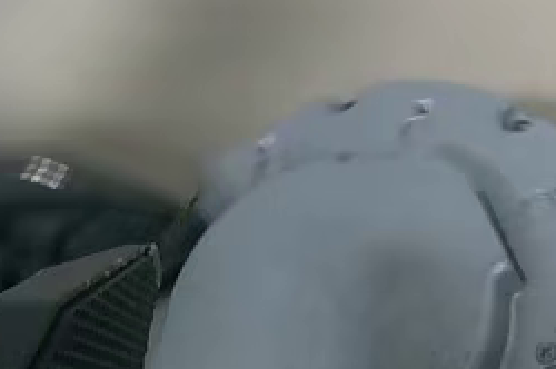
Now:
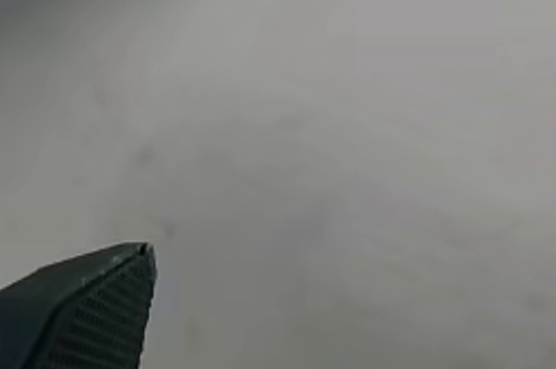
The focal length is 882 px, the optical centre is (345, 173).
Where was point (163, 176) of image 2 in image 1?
hidden
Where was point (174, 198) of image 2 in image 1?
hidden
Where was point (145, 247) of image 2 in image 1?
on the gripper
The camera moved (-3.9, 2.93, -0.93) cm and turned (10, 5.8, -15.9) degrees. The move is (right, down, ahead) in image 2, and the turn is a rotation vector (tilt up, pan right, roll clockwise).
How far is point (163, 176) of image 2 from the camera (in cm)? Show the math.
In image 1: hidden, so can't triangulate
Depth by eye ≈ 20.1 cm
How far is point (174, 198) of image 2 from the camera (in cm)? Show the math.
In image 1: hidden, so can't triangulate
Depth by eye ≈ 19.7 cm
